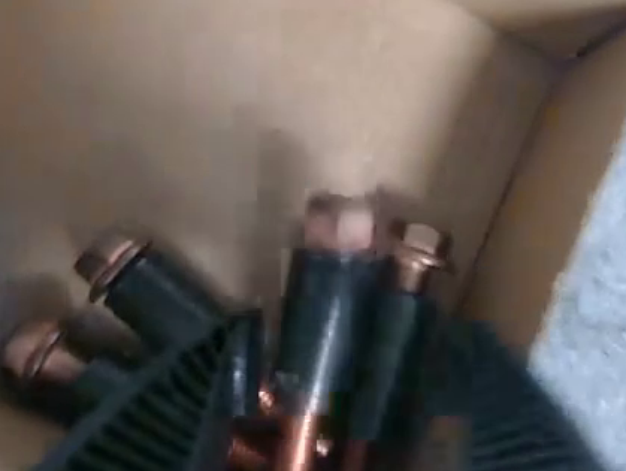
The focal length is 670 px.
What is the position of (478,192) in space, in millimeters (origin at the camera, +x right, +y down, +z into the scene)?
(46, -12, 184)

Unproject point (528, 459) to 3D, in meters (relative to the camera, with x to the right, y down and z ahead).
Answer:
(0.028, 0.029, 0.089)

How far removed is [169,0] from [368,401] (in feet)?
0.385

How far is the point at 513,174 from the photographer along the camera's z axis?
0.184 m

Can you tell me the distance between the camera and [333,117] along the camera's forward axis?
183 millimetres

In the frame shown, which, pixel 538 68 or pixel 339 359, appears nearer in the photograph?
pixel 339 359

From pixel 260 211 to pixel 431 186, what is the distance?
47mm

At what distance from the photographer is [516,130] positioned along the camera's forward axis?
0.186 meters

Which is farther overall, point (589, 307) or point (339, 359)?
point (589, 307)

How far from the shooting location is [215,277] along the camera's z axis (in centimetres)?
17.6

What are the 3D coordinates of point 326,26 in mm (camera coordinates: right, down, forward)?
(4, -58, 184)

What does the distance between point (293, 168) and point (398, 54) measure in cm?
4.4

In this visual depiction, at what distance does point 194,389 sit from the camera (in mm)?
103

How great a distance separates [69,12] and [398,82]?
0.297ft

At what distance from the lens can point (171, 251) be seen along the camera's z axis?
17.6 centimetres

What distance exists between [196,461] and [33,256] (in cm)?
10.2

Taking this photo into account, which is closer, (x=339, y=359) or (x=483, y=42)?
(x=339, y=359)

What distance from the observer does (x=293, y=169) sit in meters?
0.180

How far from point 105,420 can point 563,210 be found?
104mm

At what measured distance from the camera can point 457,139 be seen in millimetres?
185

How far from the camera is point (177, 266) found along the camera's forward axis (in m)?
0.171
